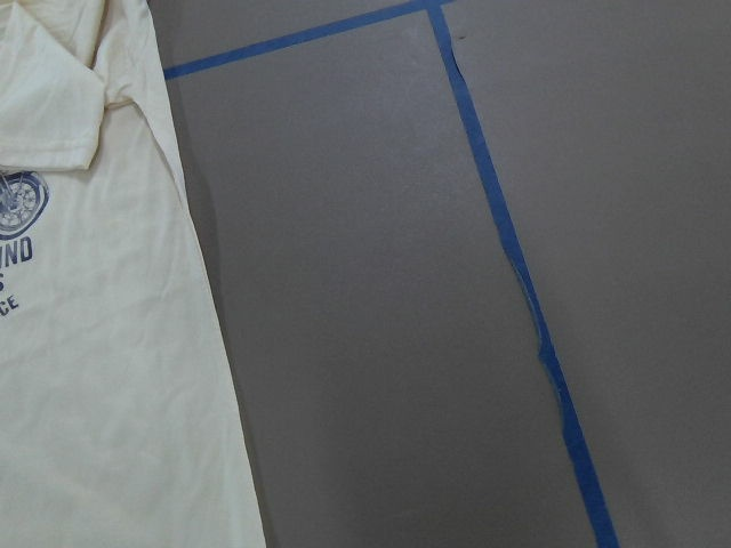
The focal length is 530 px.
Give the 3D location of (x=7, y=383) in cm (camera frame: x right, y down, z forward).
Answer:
(-21.8, 6.7, 31.8)

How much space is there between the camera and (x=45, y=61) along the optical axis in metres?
0.40

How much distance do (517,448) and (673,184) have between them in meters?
0.18

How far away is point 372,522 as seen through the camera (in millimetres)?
274

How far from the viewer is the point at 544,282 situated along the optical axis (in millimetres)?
302

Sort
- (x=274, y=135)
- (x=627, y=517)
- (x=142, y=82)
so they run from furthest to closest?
1. (x=142, y=82)
2. (x=274, y=135)
3. (x=627, y=517)

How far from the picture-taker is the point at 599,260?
0.991 feet

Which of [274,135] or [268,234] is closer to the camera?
[268,234]

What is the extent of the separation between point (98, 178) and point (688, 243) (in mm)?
374

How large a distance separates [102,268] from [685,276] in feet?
1.15

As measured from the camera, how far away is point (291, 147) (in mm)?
352

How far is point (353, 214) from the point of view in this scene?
331 millimetres

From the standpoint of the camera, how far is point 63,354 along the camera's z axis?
12.68 inches

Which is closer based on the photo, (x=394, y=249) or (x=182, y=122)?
(x=394, y=249)

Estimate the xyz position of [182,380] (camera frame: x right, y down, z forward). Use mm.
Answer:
(-109, 64, 310)

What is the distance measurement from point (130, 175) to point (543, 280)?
277 mm

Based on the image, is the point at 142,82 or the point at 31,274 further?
the point at 142,82

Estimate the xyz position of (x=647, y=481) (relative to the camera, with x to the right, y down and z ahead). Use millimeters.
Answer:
(140, 105, 264)

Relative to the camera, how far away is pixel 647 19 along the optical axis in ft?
1.14

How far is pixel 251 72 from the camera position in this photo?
37.6 cm

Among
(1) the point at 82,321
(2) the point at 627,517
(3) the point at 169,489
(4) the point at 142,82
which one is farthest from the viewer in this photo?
(4) the point at 142,82

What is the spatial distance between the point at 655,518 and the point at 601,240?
14.8 centimetres

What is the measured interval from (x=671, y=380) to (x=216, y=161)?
0.30 meters
